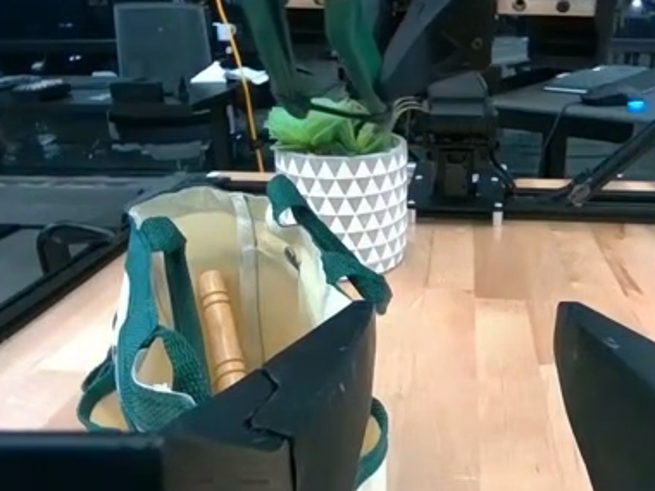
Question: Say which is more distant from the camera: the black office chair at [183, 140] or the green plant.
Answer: the black office chair

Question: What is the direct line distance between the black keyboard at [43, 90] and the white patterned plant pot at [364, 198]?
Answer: 77.2 inches

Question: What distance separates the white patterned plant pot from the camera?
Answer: 20.8 inches

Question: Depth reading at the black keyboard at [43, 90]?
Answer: 77.2 inches

